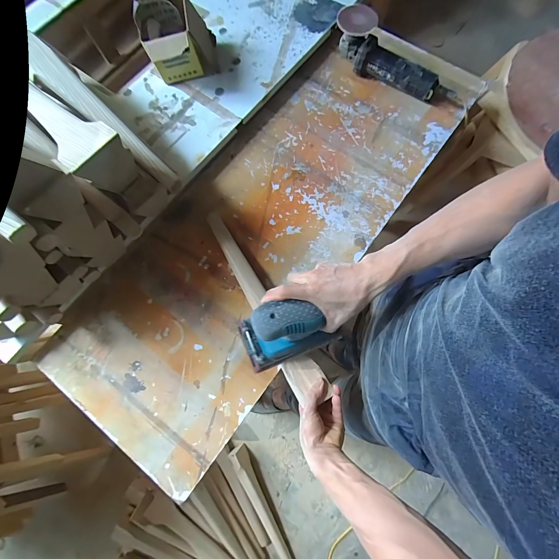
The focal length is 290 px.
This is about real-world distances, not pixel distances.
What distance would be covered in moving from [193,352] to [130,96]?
0.676m

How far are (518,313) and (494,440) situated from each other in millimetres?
89

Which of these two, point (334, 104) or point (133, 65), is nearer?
point (334, 104)

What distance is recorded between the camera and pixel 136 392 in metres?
0.586

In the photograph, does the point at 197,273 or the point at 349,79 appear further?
the point at 349,79

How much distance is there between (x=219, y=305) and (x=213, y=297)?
22 mm

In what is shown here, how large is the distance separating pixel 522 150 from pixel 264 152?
2.538ft

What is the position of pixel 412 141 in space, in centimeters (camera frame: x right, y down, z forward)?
(34.0, -35.1, 72.6)

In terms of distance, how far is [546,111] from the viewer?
81.2 cm

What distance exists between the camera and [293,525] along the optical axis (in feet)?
3.769

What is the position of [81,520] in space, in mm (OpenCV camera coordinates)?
(-829, 1011, 1196)

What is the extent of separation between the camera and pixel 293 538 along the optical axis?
113.5 cm

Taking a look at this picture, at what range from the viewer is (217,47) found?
2.514 ft

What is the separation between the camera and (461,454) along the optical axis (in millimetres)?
246

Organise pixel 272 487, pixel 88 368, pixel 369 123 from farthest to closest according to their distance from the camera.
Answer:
pixel 272 487 → pixel 369 123 → pixel 88 368

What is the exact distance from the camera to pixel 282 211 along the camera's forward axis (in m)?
0.682

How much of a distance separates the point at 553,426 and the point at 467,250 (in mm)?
243

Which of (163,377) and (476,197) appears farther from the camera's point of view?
(163,377)

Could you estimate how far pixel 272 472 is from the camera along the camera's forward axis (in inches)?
47.38

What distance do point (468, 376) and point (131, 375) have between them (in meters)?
0.601

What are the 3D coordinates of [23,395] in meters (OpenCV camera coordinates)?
(-0.855, 0.389, 0.954)

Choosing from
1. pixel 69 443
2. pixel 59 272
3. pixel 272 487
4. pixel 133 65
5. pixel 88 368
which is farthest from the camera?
pixel 69 443

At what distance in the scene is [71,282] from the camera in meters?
0.568
